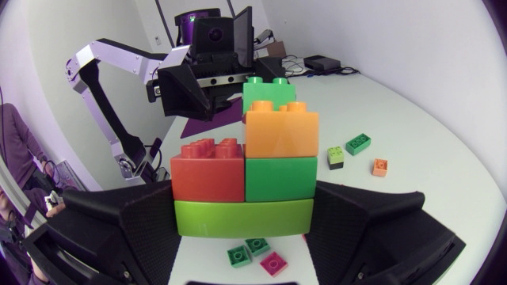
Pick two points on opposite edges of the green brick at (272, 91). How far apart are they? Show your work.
Physical size ~ 3.5 cm
Edge pixels: (241, 96), (295, 89)
Size in the image = sqrt((295 - 241)**2 + (96 - 89)**2) = 54 px
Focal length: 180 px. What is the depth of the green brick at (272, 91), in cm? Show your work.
Depth = focal length * physical size / size in the image = 180 * 3.5 / 54 = 11.7 cm
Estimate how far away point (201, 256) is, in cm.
27.5
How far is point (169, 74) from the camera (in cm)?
14.1
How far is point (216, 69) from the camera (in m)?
0.186
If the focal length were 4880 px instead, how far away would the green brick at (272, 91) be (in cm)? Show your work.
Depth = focal length * physical size / size in the image = 4880 * 3.5 / 54 = 316.3 cm
